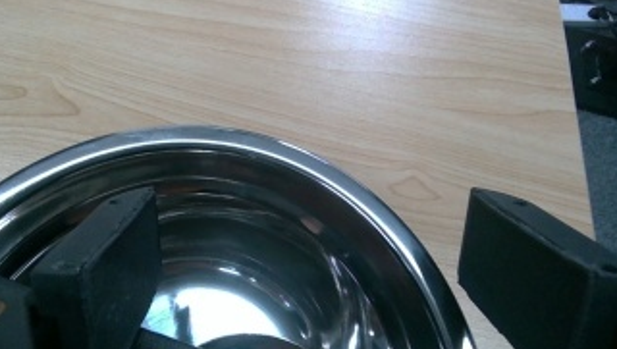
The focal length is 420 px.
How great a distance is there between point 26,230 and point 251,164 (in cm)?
6.2

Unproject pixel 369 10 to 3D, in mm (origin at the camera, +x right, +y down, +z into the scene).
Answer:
(32, -89, 234)

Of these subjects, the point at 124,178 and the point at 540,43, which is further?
the point at 540,43

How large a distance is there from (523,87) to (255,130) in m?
0.140

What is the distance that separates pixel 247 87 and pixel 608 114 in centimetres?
120.4

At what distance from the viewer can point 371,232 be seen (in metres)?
0.113

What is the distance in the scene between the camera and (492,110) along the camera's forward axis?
0.211 metres

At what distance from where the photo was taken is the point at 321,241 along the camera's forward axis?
0.406ft

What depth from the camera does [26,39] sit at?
186mm

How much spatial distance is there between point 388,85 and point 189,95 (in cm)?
9.5

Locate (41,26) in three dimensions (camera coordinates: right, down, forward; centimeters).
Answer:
(-12.8, -7.1, 19.1)

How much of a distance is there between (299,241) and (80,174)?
6.5 centimetres

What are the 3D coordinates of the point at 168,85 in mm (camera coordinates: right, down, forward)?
(-63, -40, 186)

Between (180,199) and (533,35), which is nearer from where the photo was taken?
(180,199)

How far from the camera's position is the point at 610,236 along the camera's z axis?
94.0 cm

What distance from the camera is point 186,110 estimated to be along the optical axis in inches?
7.11

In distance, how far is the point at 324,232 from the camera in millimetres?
122

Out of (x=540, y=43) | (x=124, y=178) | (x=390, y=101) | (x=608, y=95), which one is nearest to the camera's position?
(x=124, y=178)

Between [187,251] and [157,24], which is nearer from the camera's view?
[187,251]

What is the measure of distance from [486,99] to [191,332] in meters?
0.176

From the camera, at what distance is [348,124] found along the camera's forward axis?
0.630ft

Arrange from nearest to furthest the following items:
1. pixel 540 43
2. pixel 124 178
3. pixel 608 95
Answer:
pixel 124 178 < pixel 540 43 < pixel 608 95

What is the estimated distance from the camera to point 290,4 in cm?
22.7
